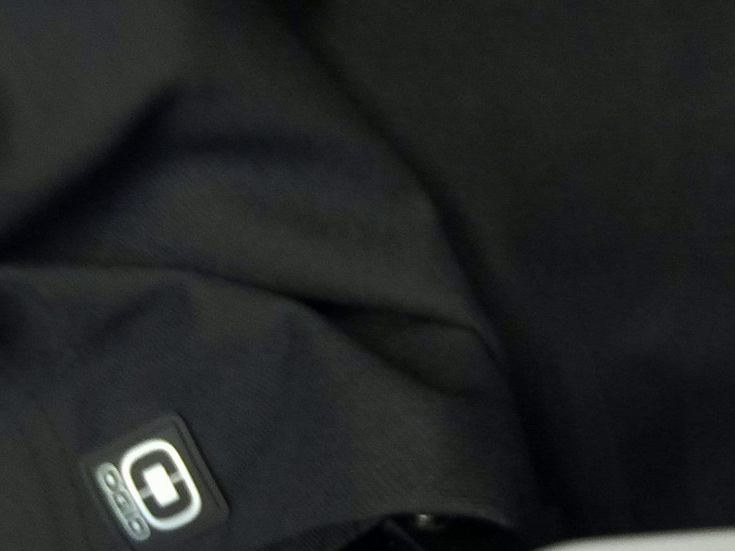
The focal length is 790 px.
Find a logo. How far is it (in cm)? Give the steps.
Position in the image: (149, 477)
Edges: (128, 436), (181, 538)
Span in the image = sqrt((181 - 128)^2 + (538 - 436)^2) = 115 px
Actual span: about 2.1 cm
Depth = focal length * actual span / span in the image = 790 * 2.1 / 115 = 14.4 cm
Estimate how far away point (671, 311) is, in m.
0.197
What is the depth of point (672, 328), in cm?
19.8
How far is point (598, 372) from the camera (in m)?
0.197
